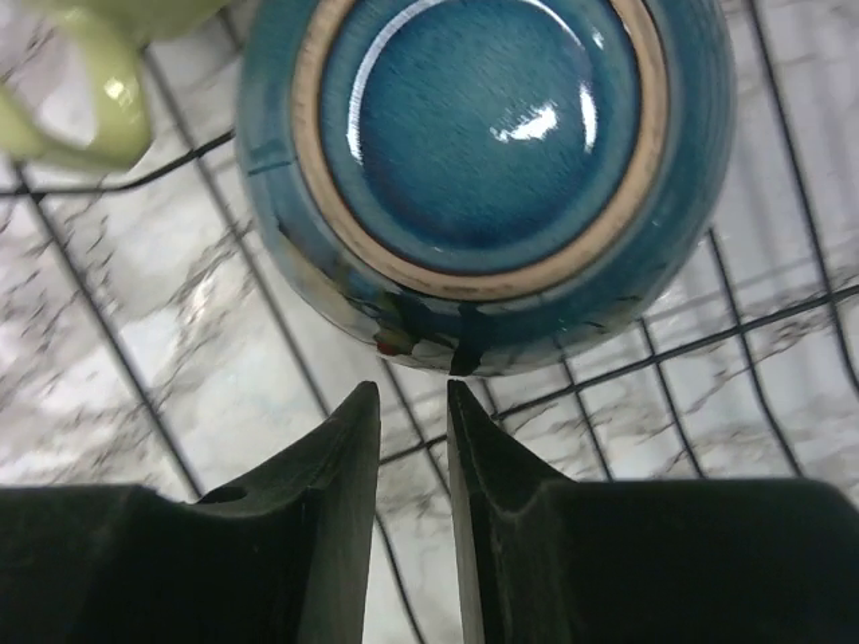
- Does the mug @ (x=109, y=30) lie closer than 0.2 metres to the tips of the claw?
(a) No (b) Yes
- b
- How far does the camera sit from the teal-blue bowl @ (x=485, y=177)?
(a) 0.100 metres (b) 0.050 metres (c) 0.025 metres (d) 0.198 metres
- a
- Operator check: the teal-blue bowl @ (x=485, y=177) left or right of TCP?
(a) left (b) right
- b
